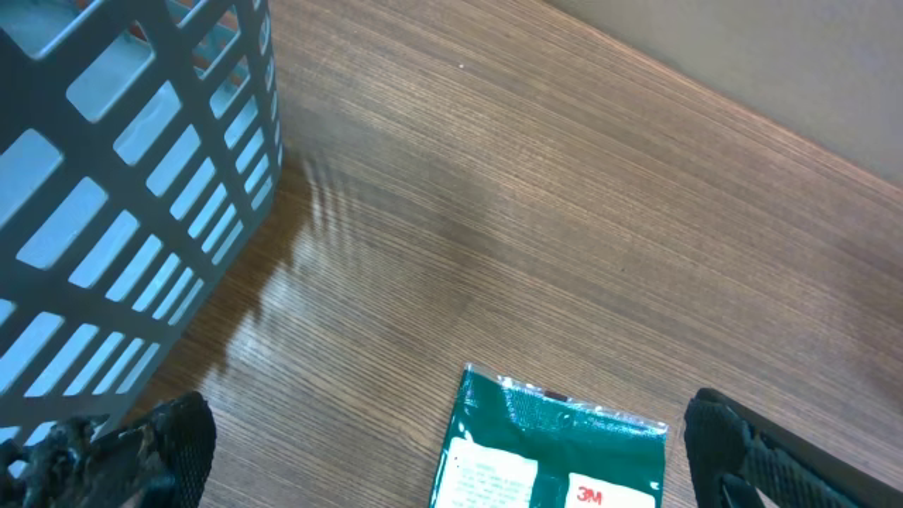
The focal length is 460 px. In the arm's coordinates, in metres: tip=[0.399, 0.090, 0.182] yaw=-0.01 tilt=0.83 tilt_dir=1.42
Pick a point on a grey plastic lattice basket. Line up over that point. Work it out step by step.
Grey plastic lattice basket: at (143, 146)
Spot straight below the gripper: (402, 426)
Error right in the picture ≈ -0.094 m
Error up in the picture ≈ 0.081 m
Picture right, in the arm's axes = (cos(yaw), sin(yaw)) = (cos(-0.01), sin(-0.01)) = (1.000, -0.010)
Picture up, in the arm's axes = (-sin(yaw), cos(yaw)) = (0.010, 1.000)
Move = error right × picture right + error up × picture up = -0.094 × (1.000, -0.010) + 0.081 × (0.010, 1.000) = (-0.093, 0.082) m
New position = tip + move = (0.399, 0.090) + (-0.093, 0.082) = (0.306, 0.172) m
Distance to move = √((-0.093)² + 0.082²) = 0.124 m
Already lined up (within 0.02 m)? 0.124 ≥ 0.02, so no
